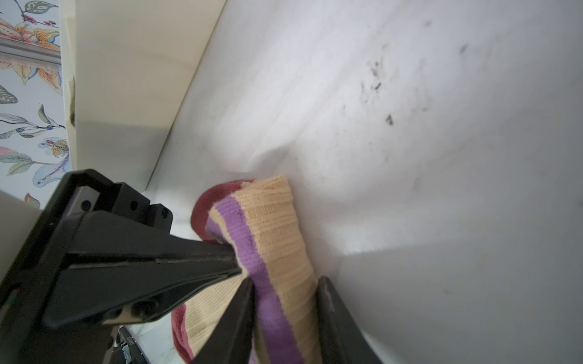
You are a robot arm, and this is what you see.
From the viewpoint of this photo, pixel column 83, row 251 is 3.6 inches away.
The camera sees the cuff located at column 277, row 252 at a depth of 3.5 inches.
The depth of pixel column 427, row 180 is 2.7 inches.
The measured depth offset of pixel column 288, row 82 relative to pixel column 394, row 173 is 1.1 inches.
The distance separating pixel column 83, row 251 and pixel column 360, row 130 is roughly 5.2 inches.
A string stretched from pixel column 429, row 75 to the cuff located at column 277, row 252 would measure 3.2 inches.
